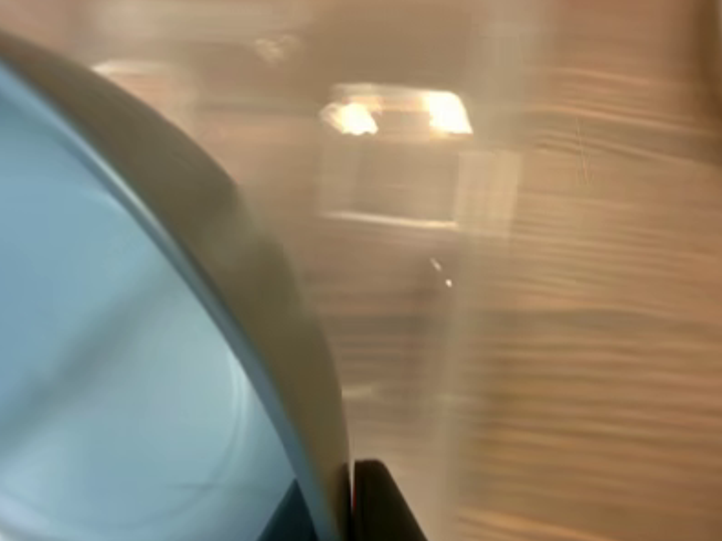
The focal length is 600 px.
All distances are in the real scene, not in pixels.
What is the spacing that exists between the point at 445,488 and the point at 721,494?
0.138 meters

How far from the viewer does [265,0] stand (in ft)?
1.146

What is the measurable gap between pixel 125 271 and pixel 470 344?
0.227 meters

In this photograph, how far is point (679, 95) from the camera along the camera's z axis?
30.9cm

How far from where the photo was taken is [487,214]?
0.326m

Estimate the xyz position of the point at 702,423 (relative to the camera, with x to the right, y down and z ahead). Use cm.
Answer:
(17.4, 7.8, 30.6)

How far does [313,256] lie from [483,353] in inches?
4.29

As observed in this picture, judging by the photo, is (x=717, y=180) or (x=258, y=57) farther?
(x=258, y=57)

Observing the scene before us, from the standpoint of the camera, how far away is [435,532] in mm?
329

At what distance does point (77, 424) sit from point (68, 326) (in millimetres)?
26

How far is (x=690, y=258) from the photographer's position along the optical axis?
0.308m

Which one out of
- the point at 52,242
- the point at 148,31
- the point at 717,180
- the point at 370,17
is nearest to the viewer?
the point at 52,242

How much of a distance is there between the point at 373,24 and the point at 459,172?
98 millimetres

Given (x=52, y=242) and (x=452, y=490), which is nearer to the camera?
(x=52, y=242)

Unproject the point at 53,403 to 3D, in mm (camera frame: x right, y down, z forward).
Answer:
(-77, 33, 144)

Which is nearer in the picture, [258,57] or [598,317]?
[598,317]

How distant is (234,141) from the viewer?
0.351 metres

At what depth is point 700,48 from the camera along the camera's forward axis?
0.308 m

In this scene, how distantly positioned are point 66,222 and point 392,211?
8.65 inches

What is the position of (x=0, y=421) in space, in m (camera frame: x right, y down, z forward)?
(-0.092, 0.038, 0.146)

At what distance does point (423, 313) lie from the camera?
1.084 feet

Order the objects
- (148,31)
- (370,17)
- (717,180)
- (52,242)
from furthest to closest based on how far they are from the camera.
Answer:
(148,31) → (370,17) → (717,180) → (52,242)

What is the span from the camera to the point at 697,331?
1.007ft
